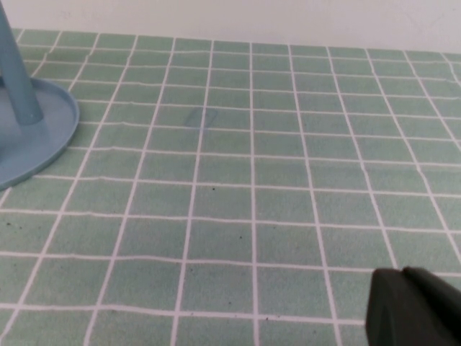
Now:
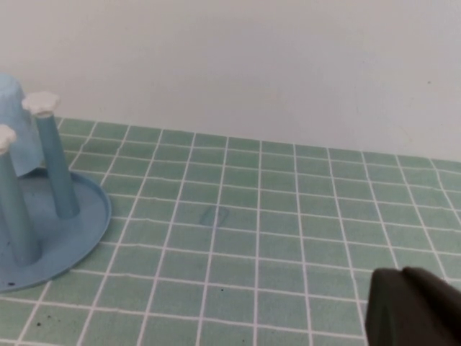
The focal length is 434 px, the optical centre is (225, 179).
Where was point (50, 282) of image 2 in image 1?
[9, 189]
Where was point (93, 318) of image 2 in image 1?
[61, 223]
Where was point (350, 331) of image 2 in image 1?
[364, 222]
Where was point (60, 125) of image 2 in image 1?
[21, 36]
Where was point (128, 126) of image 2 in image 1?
[98, 34]
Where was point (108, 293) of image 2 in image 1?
[79, 197]
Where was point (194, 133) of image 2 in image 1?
[174, 38]
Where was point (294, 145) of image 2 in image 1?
[289, 46]
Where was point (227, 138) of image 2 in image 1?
[213, 41]
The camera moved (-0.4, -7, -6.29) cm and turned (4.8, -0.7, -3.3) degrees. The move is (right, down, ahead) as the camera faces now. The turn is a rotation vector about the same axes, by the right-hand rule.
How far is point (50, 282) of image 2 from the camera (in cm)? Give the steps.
Match in image 1: (9, 189)
Lens distortion: small
Without the rotation = (9, 189) rotated by (-4.8, 0.7, 3.3) degrees = (13, 213)
Parallax in y = 213 - 282 = -69 px
Pixels from centre = 213 - 179 = 34 px
Depth = (focal length * move down - pixels from centre * move ahead) / parallax = (434 * (-7) - 34 * (-6.29)) / (-69) = (-3038 - (-213.86)) / (-69) = -2824.14 / (-69) = 40.9 cm
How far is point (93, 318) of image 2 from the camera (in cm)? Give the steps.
Match in image 1: (61, 223)
Lens distortion: small
Without the rotation = (61, 223) rotated by (-4.8, 0.7, 3.3) degrees = (62, 250)
Parallax in y = 250 - 318 = -68 px
Pixels from centre = 250 - 179 = 71 px
Depth = (focal length * move down - pixels from centre * move ahead) / parallax = (434 * (-7) - 71 * (-6.29)) / (-68) = (-3038 - (-446.59)) / (-68) = -2591.41 / (-68) = 38.1 cm
